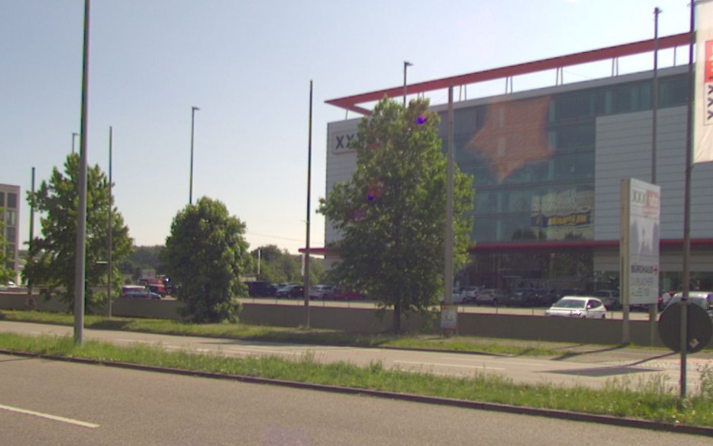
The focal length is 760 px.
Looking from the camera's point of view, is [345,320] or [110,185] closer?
[345,320]

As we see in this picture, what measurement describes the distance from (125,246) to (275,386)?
4126 centimetres

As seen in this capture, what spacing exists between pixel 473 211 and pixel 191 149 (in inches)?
983

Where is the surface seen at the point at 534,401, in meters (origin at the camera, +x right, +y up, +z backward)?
(2.06, -2.02, -8.94)

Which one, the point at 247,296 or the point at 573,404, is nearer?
the point at 573,404

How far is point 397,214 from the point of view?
32964mm

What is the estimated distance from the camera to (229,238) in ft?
135

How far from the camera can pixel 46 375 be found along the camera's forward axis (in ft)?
40.9

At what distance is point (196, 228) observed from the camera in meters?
40.2

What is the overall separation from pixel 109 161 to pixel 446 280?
2513cm

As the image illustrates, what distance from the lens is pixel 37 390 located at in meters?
10.6

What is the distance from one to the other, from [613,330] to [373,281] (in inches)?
413

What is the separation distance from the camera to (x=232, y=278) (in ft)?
132

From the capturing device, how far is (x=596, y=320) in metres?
36.7

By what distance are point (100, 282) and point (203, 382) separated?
40183 millimetres

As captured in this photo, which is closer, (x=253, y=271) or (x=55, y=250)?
(x=253, y=271)

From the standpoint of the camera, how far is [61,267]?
48094 millimetres

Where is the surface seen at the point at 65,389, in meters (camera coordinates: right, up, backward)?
(-4.21, -2.33, -10.65)

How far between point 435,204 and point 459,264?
292 centimetres

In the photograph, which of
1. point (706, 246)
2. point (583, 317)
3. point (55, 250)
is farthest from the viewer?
point (706, 246)

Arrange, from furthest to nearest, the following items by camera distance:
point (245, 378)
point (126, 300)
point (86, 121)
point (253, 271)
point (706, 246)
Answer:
point (706, 246), point (126, 300), point (253, 271), point (86, 121), point (245, 378)

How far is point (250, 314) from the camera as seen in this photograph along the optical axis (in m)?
46.5

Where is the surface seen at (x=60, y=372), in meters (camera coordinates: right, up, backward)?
(-5.11, -2.51, -12.75)
